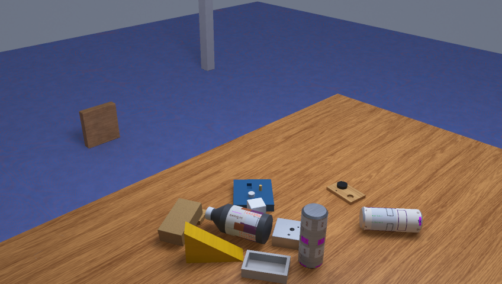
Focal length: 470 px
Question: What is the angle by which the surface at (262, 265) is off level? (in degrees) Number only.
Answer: 0

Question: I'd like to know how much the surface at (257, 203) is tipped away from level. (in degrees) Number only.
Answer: 1

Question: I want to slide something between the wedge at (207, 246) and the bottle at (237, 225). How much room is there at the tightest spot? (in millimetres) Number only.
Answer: 22

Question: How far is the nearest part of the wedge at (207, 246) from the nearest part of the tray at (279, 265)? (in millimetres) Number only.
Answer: 5

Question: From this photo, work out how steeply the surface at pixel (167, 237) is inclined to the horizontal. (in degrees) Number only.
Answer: 81

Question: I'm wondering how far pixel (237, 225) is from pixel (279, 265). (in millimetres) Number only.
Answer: 124

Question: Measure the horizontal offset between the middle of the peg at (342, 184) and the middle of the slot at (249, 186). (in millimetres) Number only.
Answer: 245

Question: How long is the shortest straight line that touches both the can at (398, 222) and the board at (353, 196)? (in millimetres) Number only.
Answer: 63

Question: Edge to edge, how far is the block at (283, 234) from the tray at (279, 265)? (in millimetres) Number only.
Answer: 48

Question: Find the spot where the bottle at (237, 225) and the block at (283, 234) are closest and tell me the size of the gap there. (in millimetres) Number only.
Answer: 7

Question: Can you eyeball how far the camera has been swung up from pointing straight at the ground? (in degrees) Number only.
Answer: 62

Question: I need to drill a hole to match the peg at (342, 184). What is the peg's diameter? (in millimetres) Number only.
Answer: 28

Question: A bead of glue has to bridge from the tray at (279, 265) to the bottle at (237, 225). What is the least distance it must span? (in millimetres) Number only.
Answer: 30

